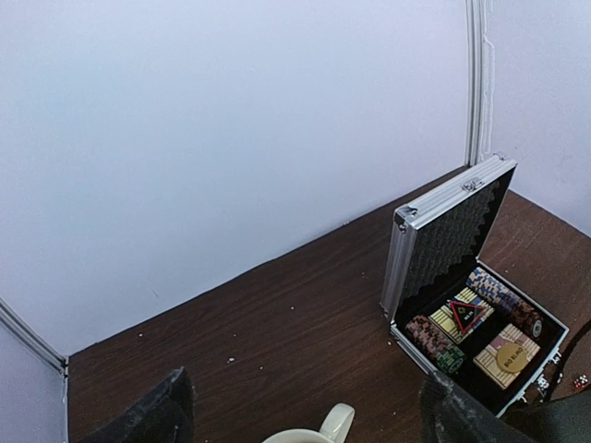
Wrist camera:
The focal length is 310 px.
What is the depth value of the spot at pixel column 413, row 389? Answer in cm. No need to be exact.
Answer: 38
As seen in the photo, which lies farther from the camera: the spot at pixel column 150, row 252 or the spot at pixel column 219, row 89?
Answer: spot at pixel column 150, row 252
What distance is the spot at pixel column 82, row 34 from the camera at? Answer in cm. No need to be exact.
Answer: 30
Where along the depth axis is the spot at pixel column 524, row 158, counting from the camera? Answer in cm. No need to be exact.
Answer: 65
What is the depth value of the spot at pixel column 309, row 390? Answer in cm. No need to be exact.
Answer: 41
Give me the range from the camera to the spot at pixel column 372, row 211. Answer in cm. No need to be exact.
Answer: 70
